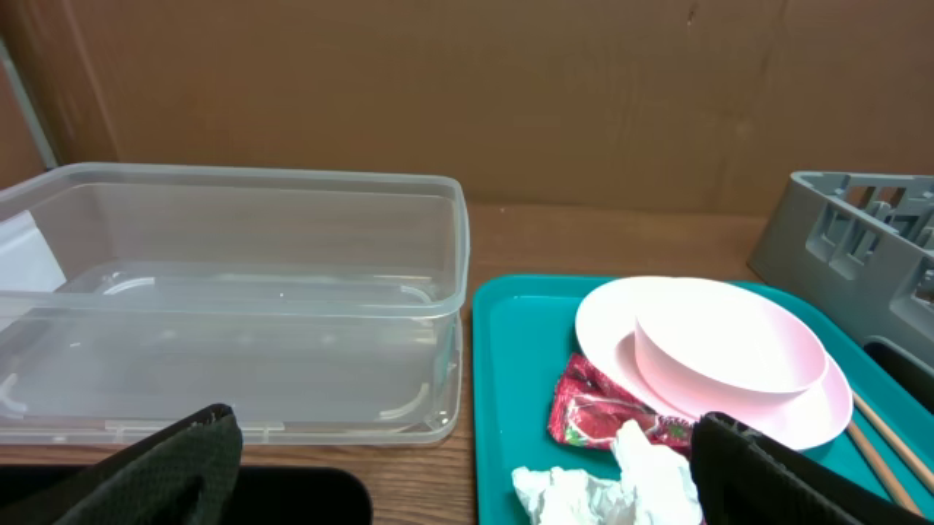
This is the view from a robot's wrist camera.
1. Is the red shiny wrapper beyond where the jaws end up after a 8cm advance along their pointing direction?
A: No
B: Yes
B
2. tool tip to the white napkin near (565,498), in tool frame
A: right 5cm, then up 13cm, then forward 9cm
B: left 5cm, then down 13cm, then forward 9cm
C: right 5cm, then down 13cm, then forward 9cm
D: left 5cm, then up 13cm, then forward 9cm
C
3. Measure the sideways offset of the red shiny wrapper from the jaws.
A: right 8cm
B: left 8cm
A
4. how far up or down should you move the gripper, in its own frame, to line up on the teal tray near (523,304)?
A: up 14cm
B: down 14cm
B
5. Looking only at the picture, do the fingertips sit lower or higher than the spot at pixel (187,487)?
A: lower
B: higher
B
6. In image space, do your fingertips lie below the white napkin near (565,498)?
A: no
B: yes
A
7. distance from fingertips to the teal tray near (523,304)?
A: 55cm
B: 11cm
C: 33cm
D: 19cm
C
